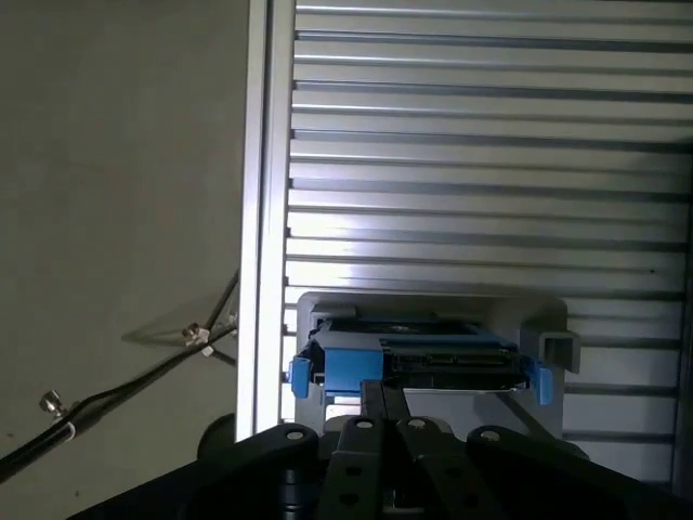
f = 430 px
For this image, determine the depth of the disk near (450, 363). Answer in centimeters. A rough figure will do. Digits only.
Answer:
21
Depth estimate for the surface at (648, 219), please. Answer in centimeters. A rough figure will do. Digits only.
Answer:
35
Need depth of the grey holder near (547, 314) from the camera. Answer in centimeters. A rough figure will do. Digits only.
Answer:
35
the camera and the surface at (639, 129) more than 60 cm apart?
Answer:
No.
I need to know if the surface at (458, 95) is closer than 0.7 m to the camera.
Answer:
Yes.
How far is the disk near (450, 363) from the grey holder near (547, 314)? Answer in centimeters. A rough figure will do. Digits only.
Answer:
19
